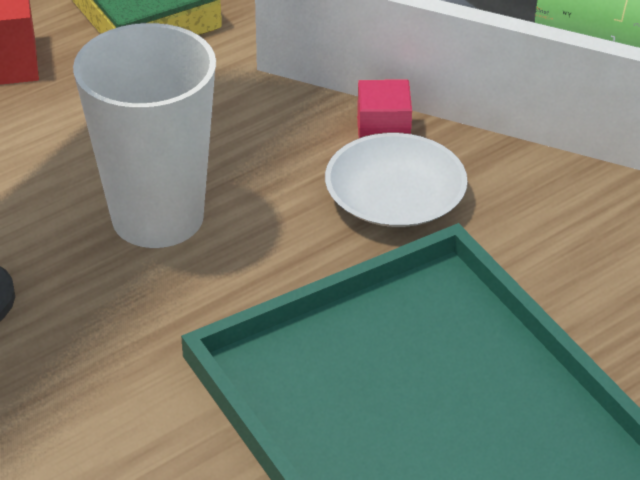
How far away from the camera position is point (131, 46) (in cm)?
82.0

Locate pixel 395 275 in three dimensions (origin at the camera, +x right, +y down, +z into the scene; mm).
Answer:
(41, 19, 823)

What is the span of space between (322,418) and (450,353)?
0.259ft

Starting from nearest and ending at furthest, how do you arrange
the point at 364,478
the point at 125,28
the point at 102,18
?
1. the point at 364,478
2. the point at 125,28
3. the point at 102,18

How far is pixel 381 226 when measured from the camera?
85.7 cm

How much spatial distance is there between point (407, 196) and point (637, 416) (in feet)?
0.66

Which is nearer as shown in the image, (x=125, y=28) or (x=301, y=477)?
(x=301, y=477)

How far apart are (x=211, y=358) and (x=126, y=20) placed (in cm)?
28.3

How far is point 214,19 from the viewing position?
3.245 ft

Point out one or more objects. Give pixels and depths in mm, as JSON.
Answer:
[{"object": "cup", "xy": [149, 137], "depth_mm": 779}, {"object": "bowl", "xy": [396, 179], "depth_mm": 881}]

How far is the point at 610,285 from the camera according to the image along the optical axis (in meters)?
0.82

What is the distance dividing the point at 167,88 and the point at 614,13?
28.7 cm

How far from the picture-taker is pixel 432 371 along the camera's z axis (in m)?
0.77

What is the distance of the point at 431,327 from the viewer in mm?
795

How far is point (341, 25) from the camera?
0.92 meters

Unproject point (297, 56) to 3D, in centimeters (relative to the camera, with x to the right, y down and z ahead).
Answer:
(-1.4, -11.3, 94.5)

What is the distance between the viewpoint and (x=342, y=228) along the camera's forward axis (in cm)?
85.6

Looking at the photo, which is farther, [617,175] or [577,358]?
[617,175]
